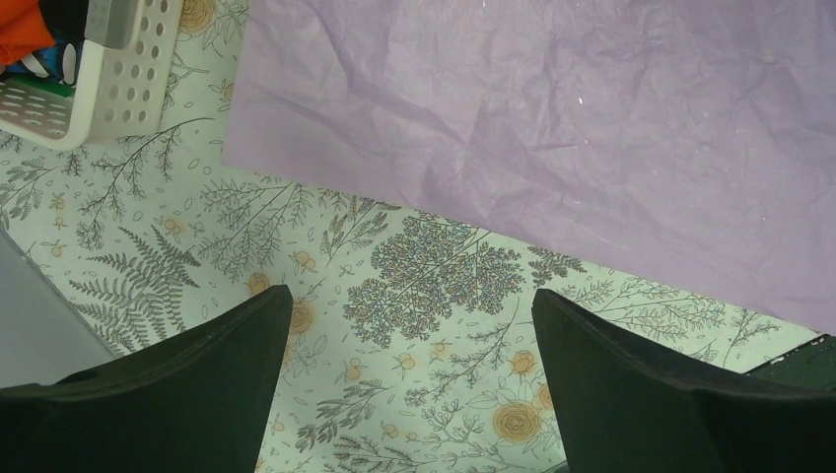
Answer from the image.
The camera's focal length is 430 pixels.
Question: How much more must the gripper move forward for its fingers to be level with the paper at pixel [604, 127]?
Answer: 166mm

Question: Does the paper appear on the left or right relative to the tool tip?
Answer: right

